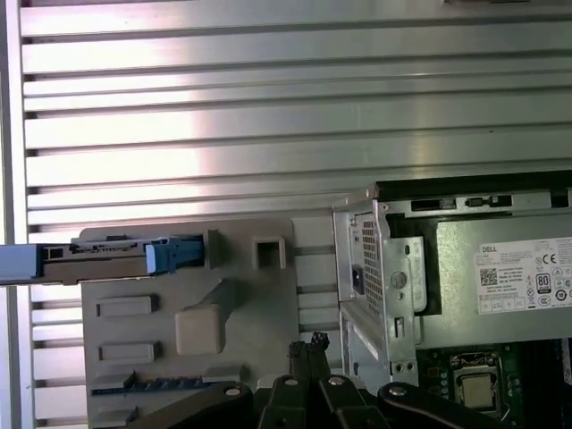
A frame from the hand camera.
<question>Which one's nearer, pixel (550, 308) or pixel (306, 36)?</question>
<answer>Pixel (550, 308)</answer>
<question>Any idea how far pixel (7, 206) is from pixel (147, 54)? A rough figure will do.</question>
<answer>8 inches</answer>
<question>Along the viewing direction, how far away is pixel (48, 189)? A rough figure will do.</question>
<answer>14 inches</answer>
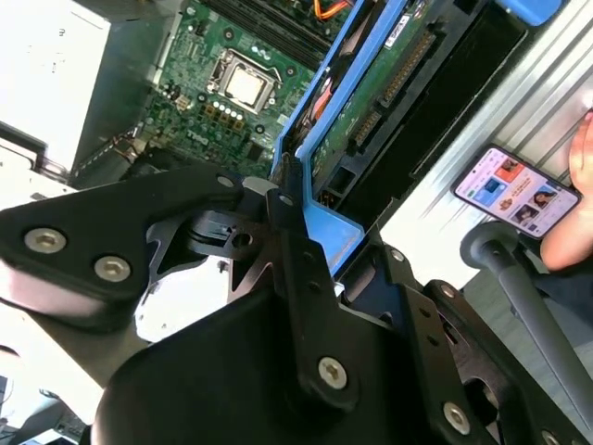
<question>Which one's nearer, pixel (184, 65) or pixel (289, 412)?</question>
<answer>Pixel (289, 412)</answer>
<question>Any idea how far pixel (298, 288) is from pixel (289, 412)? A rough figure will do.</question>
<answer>1 inch</answer>
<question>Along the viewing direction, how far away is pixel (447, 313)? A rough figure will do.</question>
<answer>4 inches</answer>
